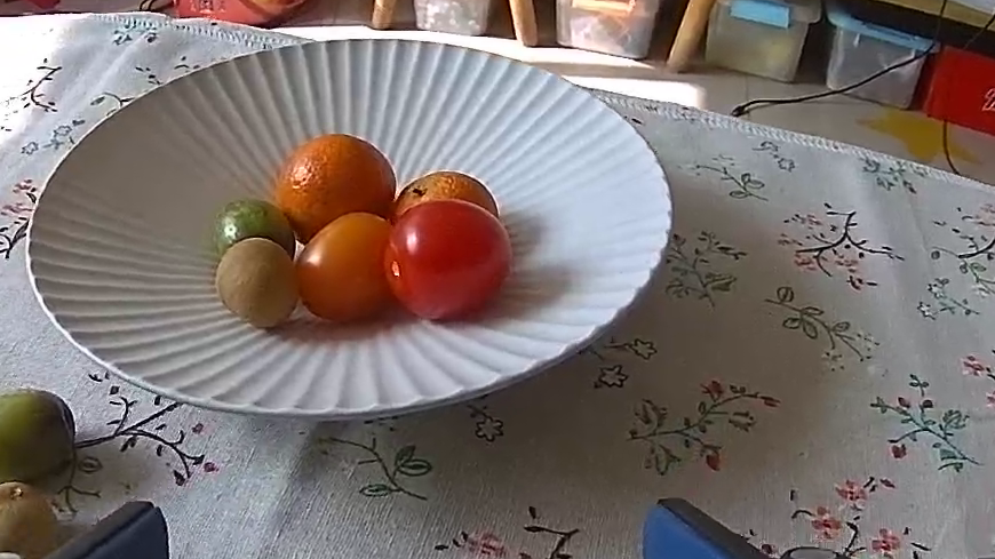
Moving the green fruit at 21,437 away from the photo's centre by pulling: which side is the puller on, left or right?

Left

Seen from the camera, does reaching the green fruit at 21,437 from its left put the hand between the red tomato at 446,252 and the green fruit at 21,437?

No

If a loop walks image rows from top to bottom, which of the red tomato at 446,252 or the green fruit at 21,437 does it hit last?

The green fruit

